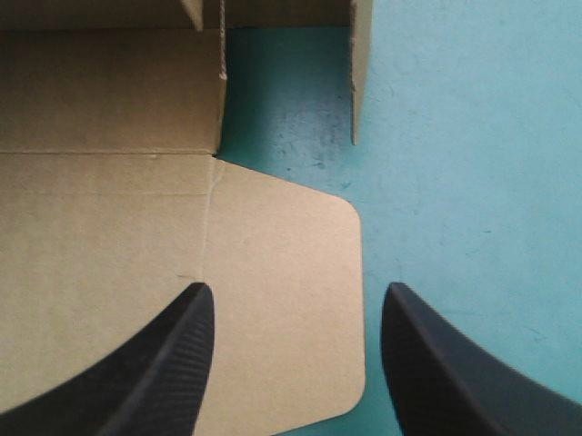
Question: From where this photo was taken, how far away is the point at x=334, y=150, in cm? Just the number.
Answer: 29.8

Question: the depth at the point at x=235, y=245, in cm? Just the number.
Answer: 28.6

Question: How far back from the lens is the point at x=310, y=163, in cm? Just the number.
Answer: 29.6

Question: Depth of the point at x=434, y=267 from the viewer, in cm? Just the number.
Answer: 27.2

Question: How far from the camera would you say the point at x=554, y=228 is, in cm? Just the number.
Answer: 27.2

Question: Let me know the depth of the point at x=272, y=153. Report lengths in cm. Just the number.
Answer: 30.1

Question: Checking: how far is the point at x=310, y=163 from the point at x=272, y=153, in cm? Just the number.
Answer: 2.7

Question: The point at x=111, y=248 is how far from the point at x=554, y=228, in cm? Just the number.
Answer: 27.5

